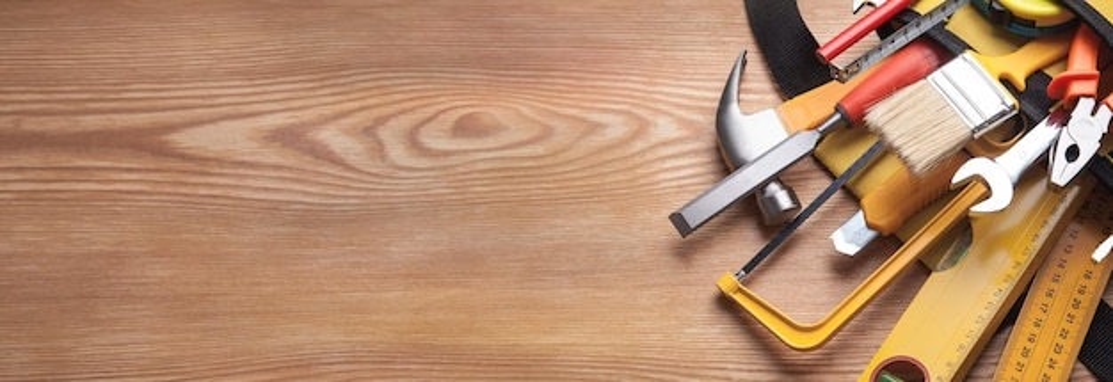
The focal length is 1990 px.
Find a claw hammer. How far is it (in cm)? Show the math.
Location: (770, 134)
Endpoints: (765, 222), (781, 103)
Apparent size = √((781 − 765)² + (222 − 103)²) = 120 px
Actual size ≈ 8.4 cm
Depth = focal length × actual size ÷ apparent size = 1990 × 8.4 ÷ 120 = 139.3 cm
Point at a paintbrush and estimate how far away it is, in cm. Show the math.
Location: (959, 102)
Endpoints: (886, 143), (1072, 34)
Apparent size = √((1072 − 886)² + (143 − 34)²) = 216 px
Actual size ≈ 14.2 cm
Depth = focal length × actual size ÷ apparent size = 1990 × 14.2 ÷ 216 = 130.8 cm
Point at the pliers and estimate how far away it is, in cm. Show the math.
Location: (1083, 111)
Endpoints: (1069, 182), (1088, 27)
Apparent size = √((1088 − 1069)² + (182 − 27)²) = 156 px
Actual size ≈ 10.2 cm
Depth = focal length × actual size ÷ apparent size = 1990 × 10.2 ÷ 156 = 130.1 cm
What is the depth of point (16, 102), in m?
1.477
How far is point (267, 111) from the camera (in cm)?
146.1
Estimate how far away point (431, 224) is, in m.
1.408
